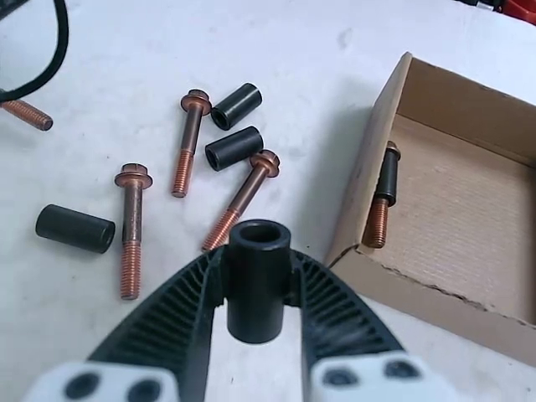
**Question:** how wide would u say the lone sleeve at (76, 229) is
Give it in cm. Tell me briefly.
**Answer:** To fit around the lone sleeve at (76, 229), the fingers should spread 1.8 centimetres.

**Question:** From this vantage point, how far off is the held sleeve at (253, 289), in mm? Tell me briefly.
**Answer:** Measured from the camera, the held sleeve at (253, 289) is 123 millimetres away.

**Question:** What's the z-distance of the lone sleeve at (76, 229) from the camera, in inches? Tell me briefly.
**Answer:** The lone sleeve at (76, 229) appears at a camera distance of 7.8 inches.

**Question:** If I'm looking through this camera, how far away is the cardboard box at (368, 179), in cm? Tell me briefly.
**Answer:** The cardboard box at (368, 179) appears at a camera distance of 20.7 centimetres.

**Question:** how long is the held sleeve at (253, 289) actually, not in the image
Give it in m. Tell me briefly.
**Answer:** Taking its longest dimension, the held sleeve at (253, 289) measures about 0.043 metres.

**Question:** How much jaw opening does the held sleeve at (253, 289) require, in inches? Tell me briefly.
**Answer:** The held sleeve at (253, 289) is roughly 0.8 inches across.

